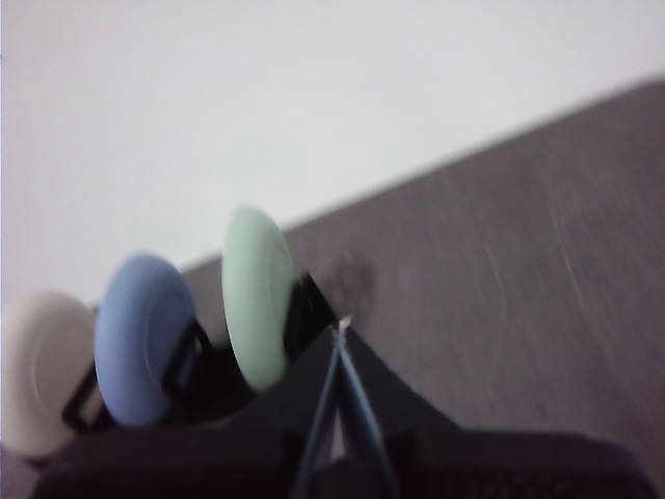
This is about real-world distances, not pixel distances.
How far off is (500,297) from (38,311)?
52.1 cm

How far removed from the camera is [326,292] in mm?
636

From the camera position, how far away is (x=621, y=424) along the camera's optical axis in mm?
334

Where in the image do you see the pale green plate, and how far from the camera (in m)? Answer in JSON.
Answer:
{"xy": [257, 297], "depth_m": 0.411}

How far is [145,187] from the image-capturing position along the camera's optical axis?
0.833m

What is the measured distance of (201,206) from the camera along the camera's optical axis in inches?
33.37

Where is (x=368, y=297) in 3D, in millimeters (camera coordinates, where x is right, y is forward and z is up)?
(35, 584, -62)

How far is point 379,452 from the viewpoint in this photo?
7.7 cm

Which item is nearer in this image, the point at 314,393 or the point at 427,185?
the point at 314,393

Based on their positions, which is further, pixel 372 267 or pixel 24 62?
pixel 24 62

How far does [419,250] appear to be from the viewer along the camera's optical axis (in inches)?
24.28

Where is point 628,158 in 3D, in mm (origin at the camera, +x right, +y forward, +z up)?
(348, 570, 108)

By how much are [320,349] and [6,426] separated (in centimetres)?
54.3

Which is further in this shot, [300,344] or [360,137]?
[360,137]

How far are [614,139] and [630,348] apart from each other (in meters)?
0.347

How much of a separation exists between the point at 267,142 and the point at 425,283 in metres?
0.384

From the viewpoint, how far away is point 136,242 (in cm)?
89.4

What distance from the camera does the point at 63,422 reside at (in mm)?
538
